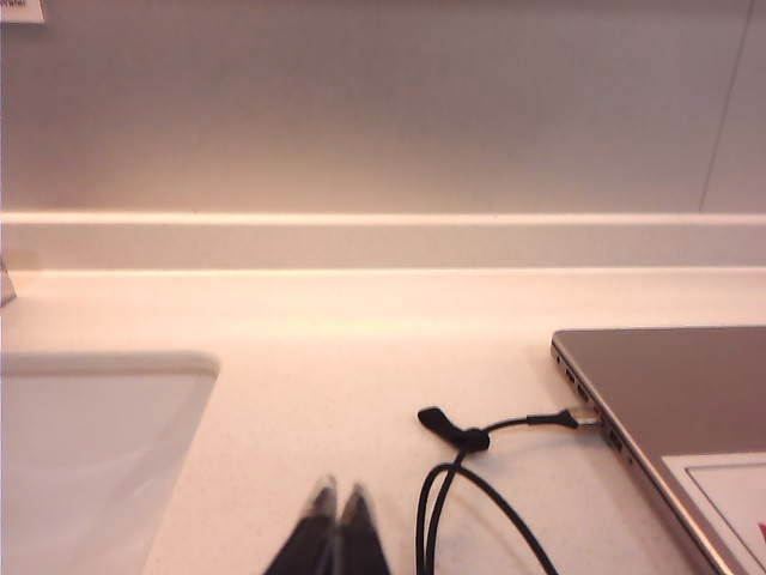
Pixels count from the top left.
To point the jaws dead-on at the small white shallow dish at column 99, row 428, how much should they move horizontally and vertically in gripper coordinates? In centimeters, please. 16.0cm left, 14.1cm down
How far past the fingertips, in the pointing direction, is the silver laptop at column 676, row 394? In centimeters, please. 17.8cm
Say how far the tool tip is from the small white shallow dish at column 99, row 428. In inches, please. 10.7in
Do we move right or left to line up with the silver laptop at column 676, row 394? Right
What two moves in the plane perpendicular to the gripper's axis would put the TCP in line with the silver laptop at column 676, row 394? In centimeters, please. 16.8cm right, 12.3cm down
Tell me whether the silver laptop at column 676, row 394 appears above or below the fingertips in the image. Above
